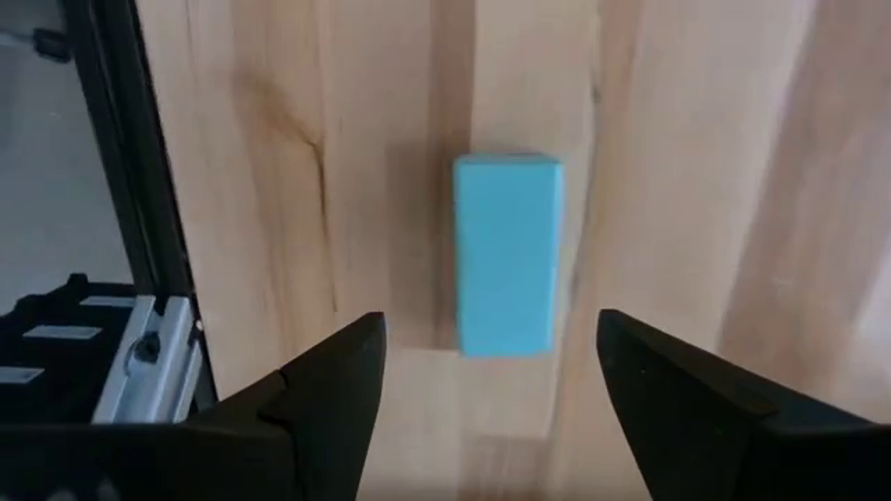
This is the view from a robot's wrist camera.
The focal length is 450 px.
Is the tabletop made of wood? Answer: Yes, the surface looks like wood.
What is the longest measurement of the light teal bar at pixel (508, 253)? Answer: 2.5in
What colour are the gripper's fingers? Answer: Black.
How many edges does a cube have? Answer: Twelve edges.
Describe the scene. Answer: A light blue rectangular block lies on a pale wooden surface with visible grain. Two black gripper fingers reach in from the bottom of the view, one on each side. At the left are a dark edge, a grey area beyond it and some black and silver hardware.
